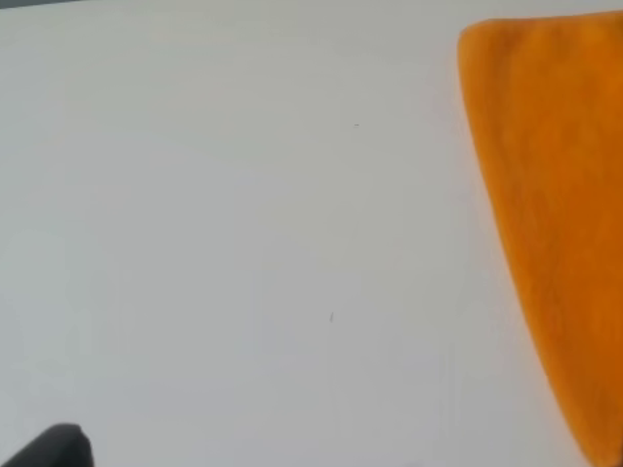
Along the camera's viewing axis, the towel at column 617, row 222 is forty-seven centimetres out.
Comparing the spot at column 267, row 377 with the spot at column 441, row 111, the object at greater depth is the spot at column 441, row 111.
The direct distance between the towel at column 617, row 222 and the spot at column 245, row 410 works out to twenty-four centimetres.
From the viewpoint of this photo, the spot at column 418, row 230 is forty-nine centimetres away.
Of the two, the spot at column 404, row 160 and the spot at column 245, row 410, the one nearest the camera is the spot at column 245, row 410.
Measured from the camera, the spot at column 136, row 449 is forty centimetres away.
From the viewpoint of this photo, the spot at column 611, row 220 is forty-seven centimetres away.
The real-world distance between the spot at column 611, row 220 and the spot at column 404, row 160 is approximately thirteen centimetres.
